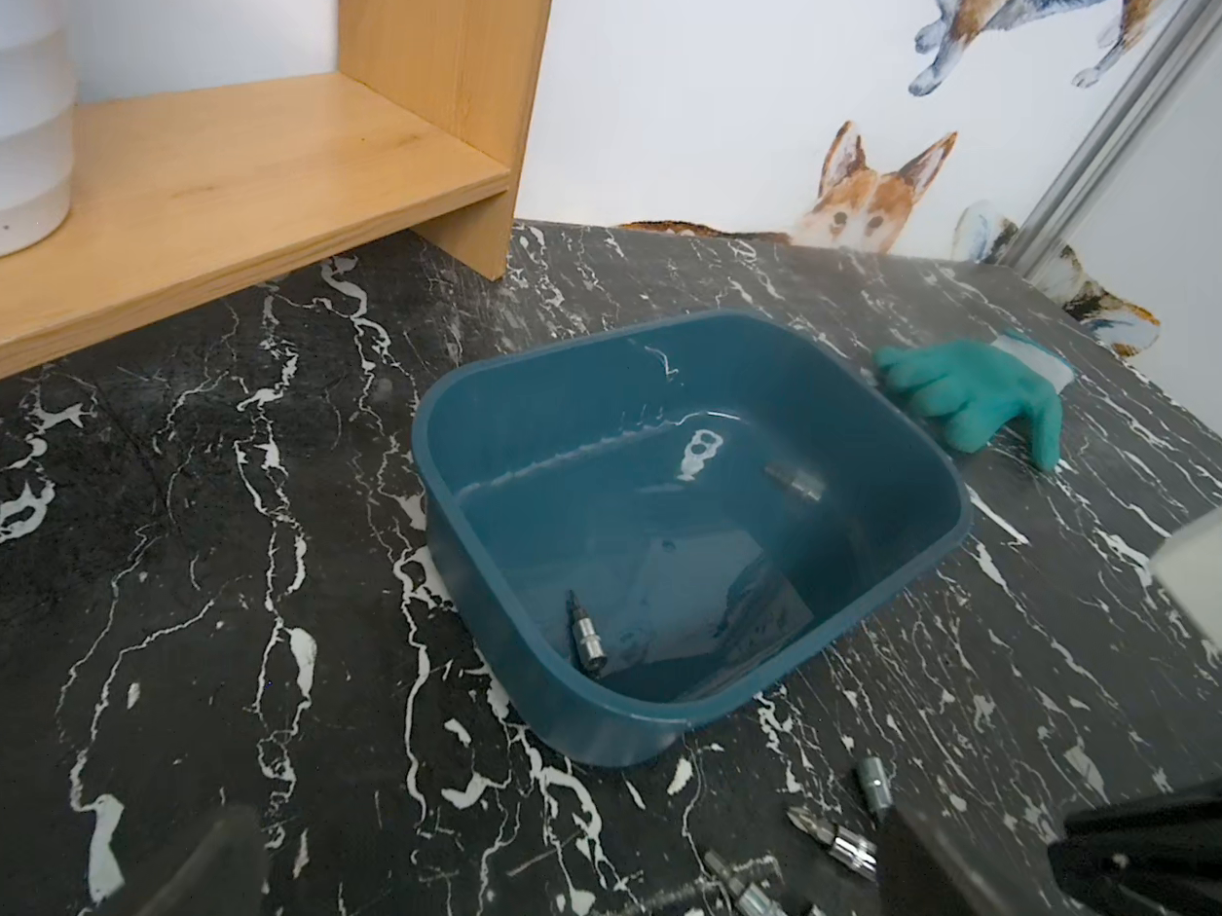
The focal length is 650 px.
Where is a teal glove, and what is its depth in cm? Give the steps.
Location: (962, 384)
Endpoints: (881, 377), (1060, 417)
Span in the image = √((1060 - 881)² + (417 - 377)²) = 183 px
Real span ≈ 13.5 cm
Depth = focal length × real span / span in the image = 650 × 13.5 / 183 = 48.0 cm
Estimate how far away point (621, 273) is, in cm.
50.2
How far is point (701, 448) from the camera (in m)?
0.376
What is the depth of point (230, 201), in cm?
30.3
